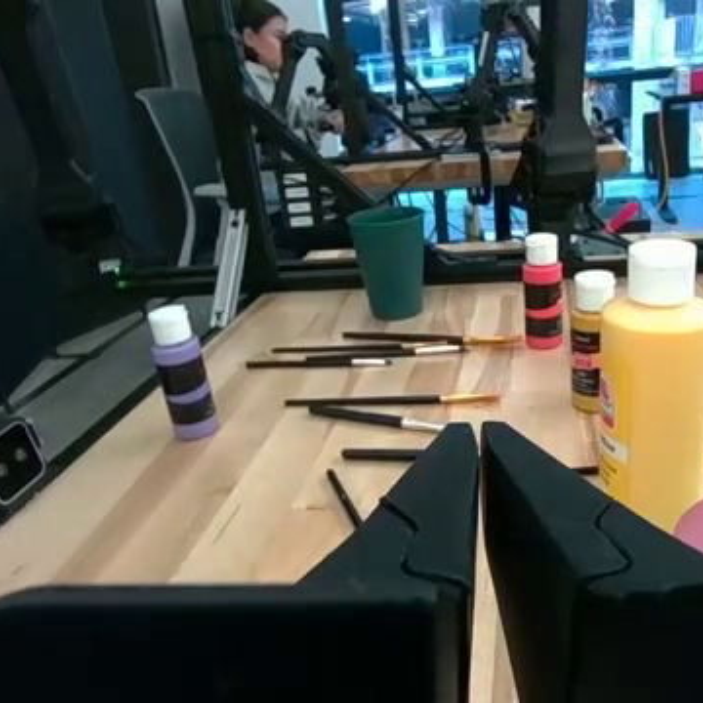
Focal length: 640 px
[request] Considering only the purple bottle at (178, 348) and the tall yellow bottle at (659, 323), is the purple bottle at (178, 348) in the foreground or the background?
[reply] the background
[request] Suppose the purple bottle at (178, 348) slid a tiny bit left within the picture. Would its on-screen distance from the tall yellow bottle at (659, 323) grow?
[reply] yes
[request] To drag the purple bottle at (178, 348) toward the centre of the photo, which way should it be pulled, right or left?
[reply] right
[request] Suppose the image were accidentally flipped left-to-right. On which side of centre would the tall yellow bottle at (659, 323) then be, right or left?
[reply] left
